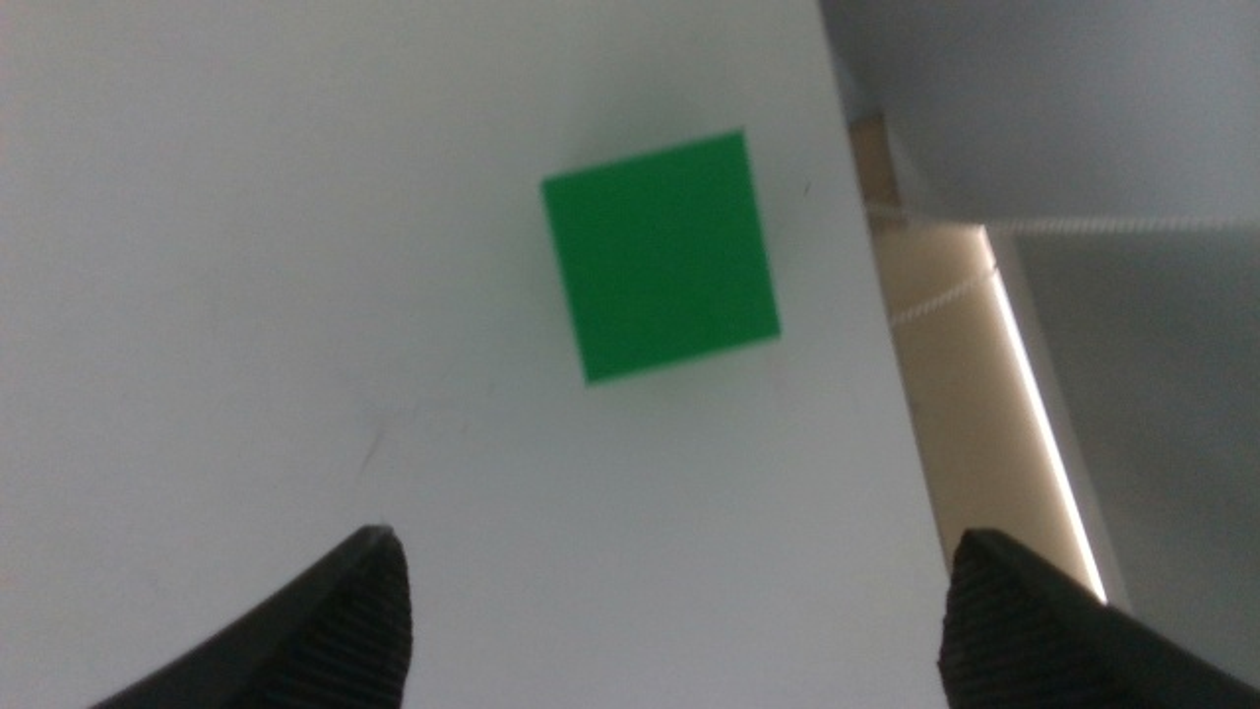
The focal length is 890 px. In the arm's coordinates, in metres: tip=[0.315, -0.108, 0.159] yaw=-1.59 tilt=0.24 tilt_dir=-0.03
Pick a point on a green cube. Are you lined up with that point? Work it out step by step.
Green cube: at (654, 213)
Going straight down, the gripper lands at: (652, 400)
Error right in the image ≈ -0.001 m
Error up in the image ≈ 0.053 m
Image right, in the arm's axes = (cos(yaw), sin(yaw)) = (cos(-1.59), sin(-1.59)) = (-0.019, -1.000)
Image up, in the arm's axes = (-sin(yaw), cos(yaw)) = (1.000, -0.019)
Move = error right * image right + error up * image up = -0.001 * (-0.019, -1.000) + 0.053 * (1.000, -0.019) = (0.053, 0.000) m
Goal = tip + move = (0.315, -0.108) + (0.053, 0.000) = (0.368, -0.108) m
Distance to move = sqrt(0.053^2 + 0.000^2) = 0.053 m
Lined up (within 0.02 m)? 0.053 >= 0.02, so no
